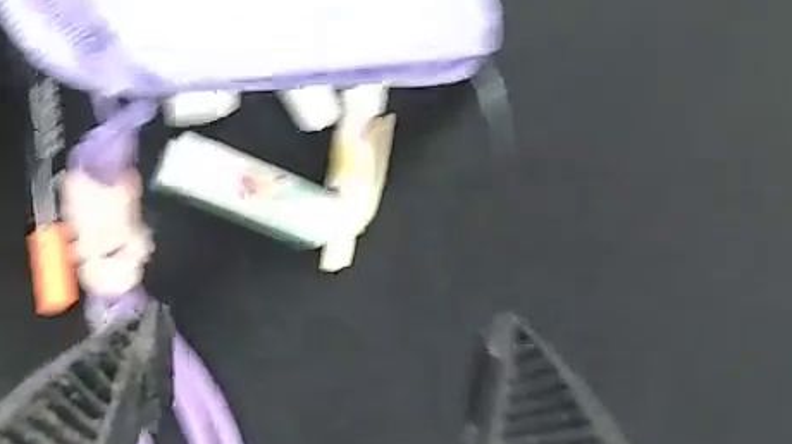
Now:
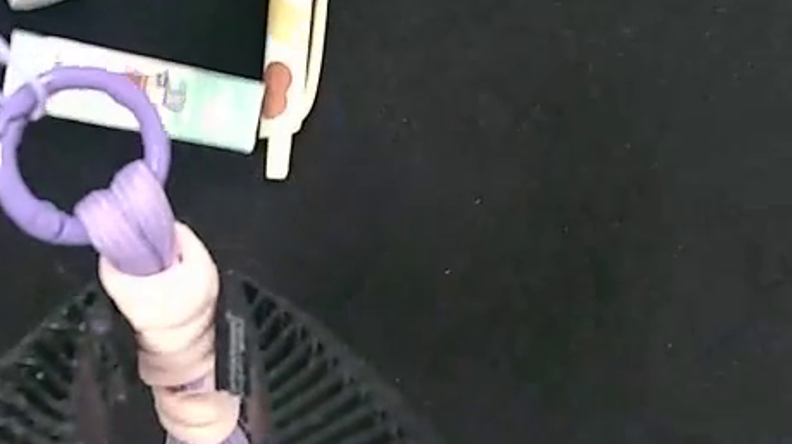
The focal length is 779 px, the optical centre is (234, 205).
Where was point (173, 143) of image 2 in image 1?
[267, 230]
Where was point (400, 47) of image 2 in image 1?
[433, 186]
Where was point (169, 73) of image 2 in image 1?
[276, 175]
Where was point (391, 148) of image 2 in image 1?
[424, 259]
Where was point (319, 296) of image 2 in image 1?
[364, 365]
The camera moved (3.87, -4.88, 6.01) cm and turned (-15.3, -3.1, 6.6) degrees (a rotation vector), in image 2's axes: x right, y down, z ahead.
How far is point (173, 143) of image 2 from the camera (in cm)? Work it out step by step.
In image 1: (267, 230)
Lens distortion: small
With the camera's turn undone = (267, 230) rotated by (15.3, 3.1, -6.6) degrees = (302, 12)
Disparity in y = 12 - 143 = -131 px
Pixels from centre = 12 - 205 = -193 px
Depth = (focal length * move down - pixels from centre * move ahead) / disparity = (779 * (-4.88) - (-193) * 6.01) / (-131) = (-3801.52 - (-1159.93)) / (-131) = -2641.59 / (-131) = 20.2 cm
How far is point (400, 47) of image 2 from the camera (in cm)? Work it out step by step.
In image 1: (433, 186)
Lens distortion: small
With the camera's turn undone = (433, 186) rotated by (15.3, 3.1, -6.6) degrees = (473, -58)
Disparity in y = -58 - 47 = -105 px
Pixels from centre = -58 - 205 = -263 px
Depth = (focal length * move down - pixels from centre * move ahead) / disparity = (779 * (-4.88) - (-263) * 6.01) / (-105) = (-3801.52 - (-1580.63)) / (-105) = -2220.89 / (-105) = 21.2 cm
